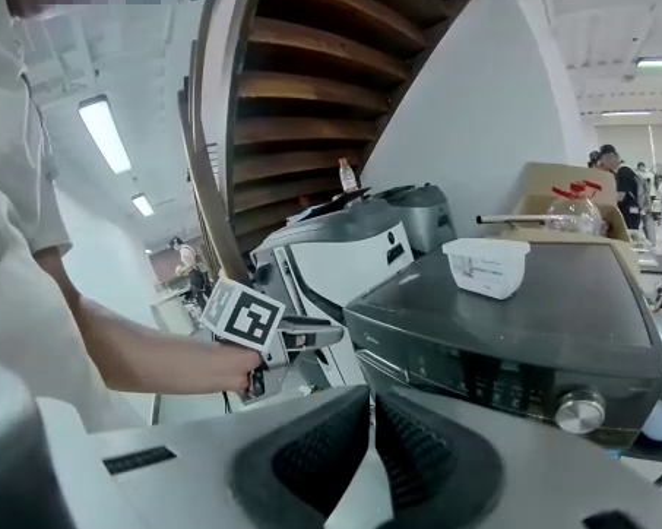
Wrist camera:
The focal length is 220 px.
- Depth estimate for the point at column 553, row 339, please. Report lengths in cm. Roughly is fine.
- About 19 centimeters.
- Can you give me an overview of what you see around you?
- I'm in a bright indoor space with white walls, ceiling lights and a staircase rising in the background. A dark appliance with a round knob is in front of me, next to some grey and white equipment, and a person on the left is holding a device with a black and white square marker on it. A few other people are farther back in the room.
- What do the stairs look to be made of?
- Dark brown wood
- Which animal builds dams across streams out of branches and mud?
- Beavers build dams across streams from branches and mud.
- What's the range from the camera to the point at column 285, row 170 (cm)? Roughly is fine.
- About 161 centimeters.
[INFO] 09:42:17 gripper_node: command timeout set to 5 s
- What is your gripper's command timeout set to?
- The command timeout is set to 5 s.
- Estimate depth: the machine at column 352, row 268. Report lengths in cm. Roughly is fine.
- About 75 centimeters.
